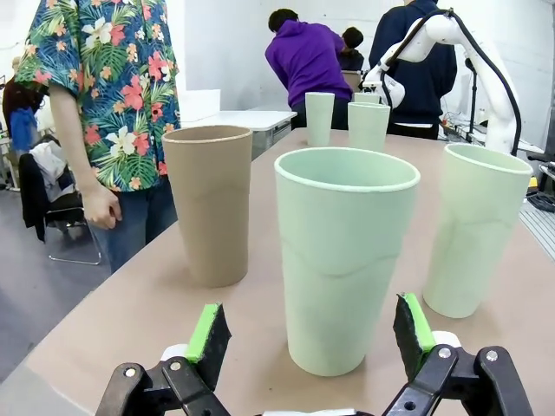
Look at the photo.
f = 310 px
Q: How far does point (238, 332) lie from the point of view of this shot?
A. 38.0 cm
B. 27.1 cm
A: B. 27.1 cm
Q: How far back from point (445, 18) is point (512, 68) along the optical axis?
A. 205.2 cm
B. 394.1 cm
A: A. 205.2 cm
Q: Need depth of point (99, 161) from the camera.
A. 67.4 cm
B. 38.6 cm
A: A. 67.4 cm
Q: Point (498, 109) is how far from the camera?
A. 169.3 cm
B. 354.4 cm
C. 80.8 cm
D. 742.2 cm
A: C. 80.8 cm
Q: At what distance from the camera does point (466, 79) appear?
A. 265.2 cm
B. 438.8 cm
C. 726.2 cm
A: A. 265.2 cm
